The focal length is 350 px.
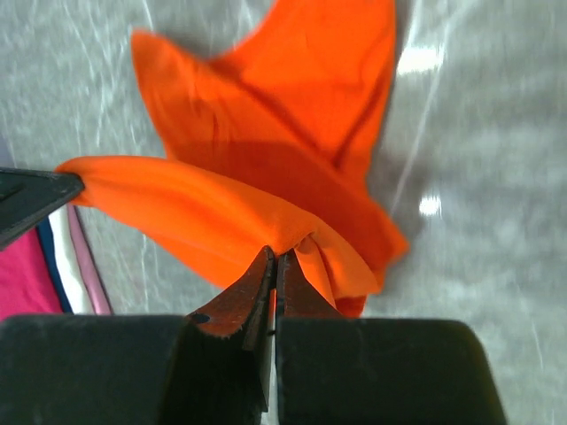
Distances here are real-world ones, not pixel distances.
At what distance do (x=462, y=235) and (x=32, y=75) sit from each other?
0.564 metres

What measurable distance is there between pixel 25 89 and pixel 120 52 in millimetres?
255

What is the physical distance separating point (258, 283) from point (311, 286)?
15 mm

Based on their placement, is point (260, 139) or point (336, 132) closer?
point (336, 132)

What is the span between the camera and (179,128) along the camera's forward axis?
0.311 meters

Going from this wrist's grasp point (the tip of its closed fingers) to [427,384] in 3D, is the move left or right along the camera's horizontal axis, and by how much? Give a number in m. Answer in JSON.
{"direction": "right", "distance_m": 0.017}

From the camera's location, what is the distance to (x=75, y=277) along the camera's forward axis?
543 mm

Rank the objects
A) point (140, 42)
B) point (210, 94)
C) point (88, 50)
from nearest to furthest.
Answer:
1. point (210, 94)
2. point (140, 42)
3. point (88, 50)

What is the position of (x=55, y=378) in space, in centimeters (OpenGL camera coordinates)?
(-2.1, -1.5, -3.0)

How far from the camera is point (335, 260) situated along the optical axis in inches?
7.54

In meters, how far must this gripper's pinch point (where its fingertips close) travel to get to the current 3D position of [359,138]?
0.119

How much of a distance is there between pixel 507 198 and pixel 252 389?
198 millimetres

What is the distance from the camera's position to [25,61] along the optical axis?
1.544 feet

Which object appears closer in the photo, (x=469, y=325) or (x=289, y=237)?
(x=289, y=237)

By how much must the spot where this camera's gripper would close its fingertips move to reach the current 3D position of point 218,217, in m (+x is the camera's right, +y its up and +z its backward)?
(-0.034, 0.015, -0.040)

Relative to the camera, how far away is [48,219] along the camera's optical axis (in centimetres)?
51.6

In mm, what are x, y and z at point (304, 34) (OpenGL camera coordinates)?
(9, 116, -227)

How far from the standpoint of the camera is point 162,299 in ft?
1.569

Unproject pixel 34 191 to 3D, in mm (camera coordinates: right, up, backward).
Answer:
(-183, 14, -247)

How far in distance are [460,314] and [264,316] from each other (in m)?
0.215

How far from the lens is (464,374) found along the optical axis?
1.20 inches

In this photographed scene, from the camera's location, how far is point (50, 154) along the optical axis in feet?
1.716

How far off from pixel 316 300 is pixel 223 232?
0.109 m

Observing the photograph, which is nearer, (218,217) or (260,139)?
(218,217)

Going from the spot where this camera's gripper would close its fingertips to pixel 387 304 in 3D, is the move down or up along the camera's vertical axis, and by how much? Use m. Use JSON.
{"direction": "down", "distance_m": 0.056}

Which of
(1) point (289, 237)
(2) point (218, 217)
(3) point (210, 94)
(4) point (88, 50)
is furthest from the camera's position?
(4) point (88, 50)

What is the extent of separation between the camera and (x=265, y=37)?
0.818 ft
